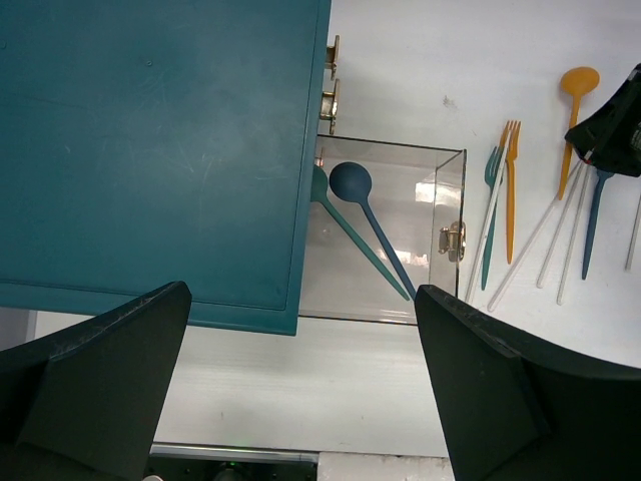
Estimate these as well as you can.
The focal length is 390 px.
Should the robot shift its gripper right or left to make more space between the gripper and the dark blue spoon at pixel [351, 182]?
left
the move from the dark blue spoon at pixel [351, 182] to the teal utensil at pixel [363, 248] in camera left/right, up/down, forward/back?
1.3 centimetres to the right, 6.4 centimetres down and 0.7 centimetres forward
